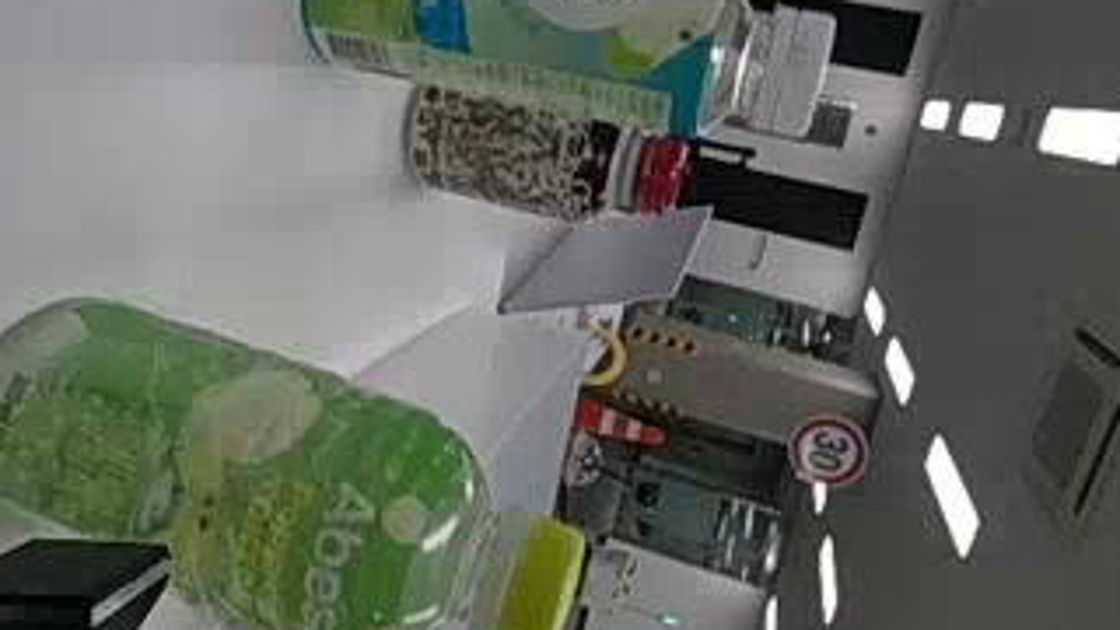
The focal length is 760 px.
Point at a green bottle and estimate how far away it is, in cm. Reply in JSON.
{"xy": [141, 432], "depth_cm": 17.2}
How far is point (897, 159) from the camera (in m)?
7.838
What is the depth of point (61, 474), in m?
0.171
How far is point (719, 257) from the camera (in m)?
8.599
